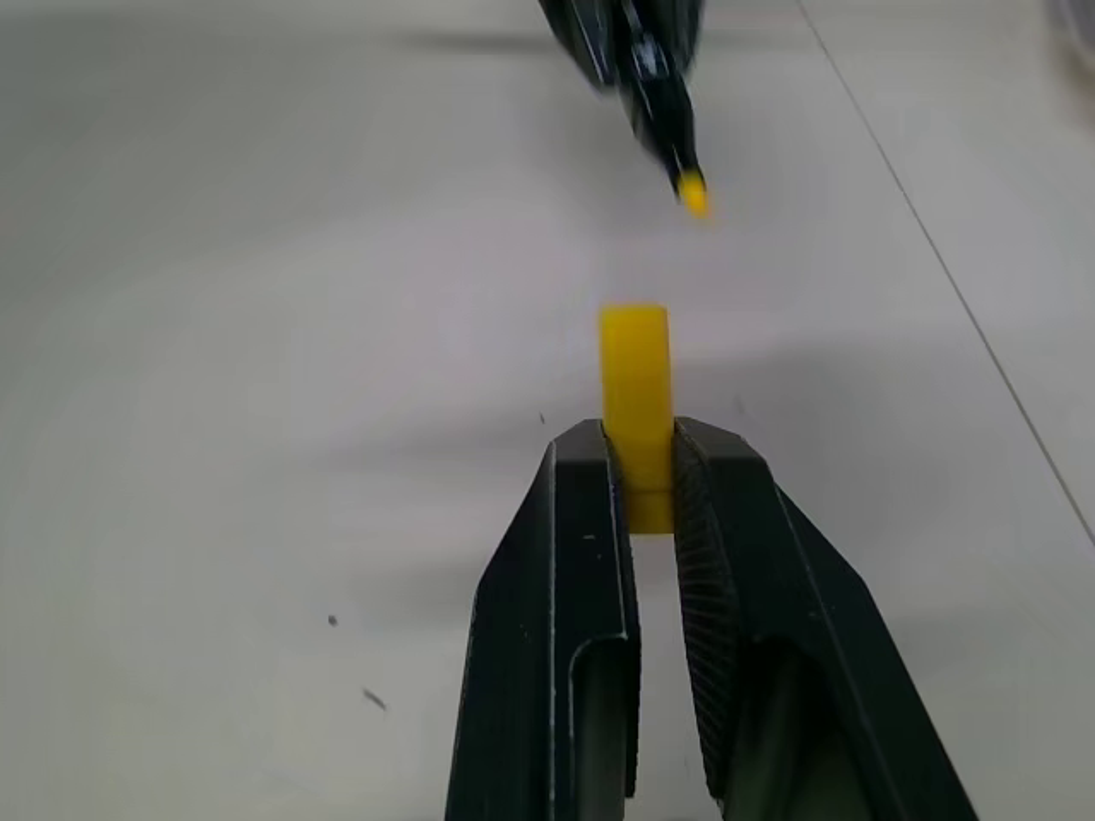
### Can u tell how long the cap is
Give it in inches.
1.2 in

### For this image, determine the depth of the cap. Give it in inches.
3.6 in

